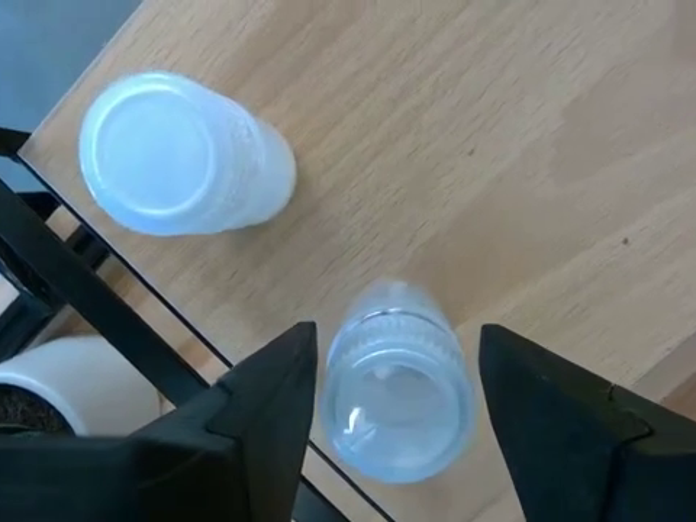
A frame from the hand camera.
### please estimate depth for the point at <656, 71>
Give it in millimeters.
It's roughly 133 millimeters from the lens.

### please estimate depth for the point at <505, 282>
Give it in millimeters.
It's roughly 146 millimeters from the lens.

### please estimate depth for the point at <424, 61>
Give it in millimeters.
It's roughly 140 millimeters from the lens.

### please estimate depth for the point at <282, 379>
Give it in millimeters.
It's roughly 76 millimeters from the lens.

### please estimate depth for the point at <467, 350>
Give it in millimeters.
It's roughly 150 millimeters from the lens.

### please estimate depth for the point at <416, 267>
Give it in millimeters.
It's roughly 148 millimeters from the lens.

